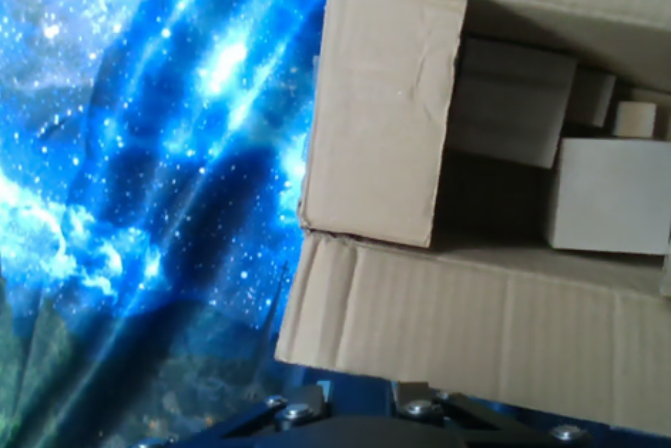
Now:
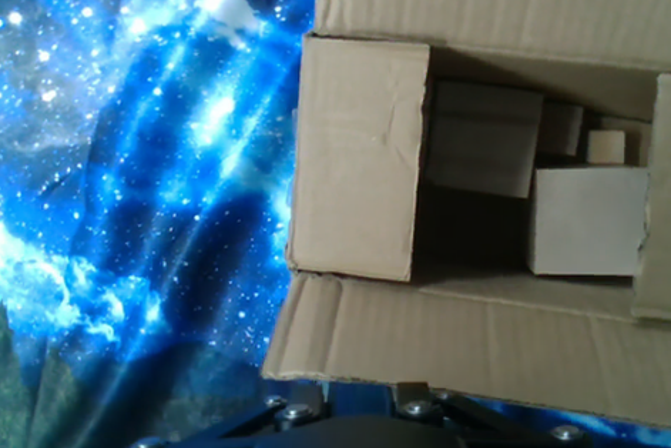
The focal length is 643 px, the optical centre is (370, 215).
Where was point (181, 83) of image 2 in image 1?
[191, 26]
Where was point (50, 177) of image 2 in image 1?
[50, 119]
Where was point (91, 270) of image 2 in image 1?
[89, 220]
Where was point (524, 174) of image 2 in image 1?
[550, 143]
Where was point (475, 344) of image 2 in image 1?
[494, 316]
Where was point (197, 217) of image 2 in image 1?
[202, 170]
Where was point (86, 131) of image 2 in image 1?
[89, 72]
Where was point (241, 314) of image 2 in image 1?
[243, 274]
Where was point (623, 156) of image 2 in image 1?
[651, 130]
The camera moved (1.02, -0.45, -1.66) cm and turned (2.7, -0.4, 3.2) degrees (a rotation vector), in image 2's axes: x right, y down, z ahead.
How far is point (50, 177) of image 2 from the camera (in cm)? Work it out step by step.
Same point in image 1: (50, 119)
Lens distortion: small
With the camera's turn undone = (50, 119) rotated by (-2.7, 0.4, -3.2) degrees = (53, 168)
Shift in y = 168 - 177 = -9 px, too small to triangulate
Depth ≈ 44.3 cm
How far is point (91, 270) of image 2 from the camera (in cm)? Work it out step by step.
Same point in image 1: (89, 220)
Lens distortion: small
With the camera's turn undone = (89, 220) rotated by (-2.7, 0.4, -3.2) degrees = (95, 266)
Shift in x = 95 - 91 = 4 px, too small to triangulate
Depth ≈ 44.6 cm
